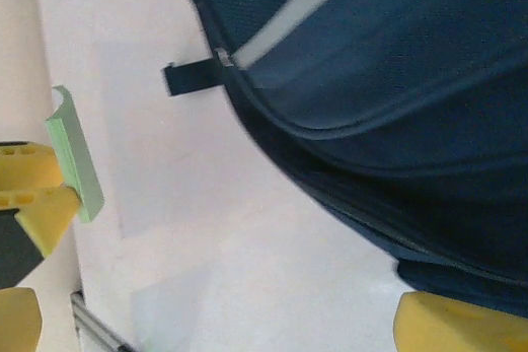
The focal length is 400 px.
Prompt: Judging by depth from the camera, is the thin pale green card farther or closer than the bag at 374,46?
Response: farther

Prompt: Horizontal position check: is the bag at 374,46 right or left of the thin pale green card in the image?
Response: right

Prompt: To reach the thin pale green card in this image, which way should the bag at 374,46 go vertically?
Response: down

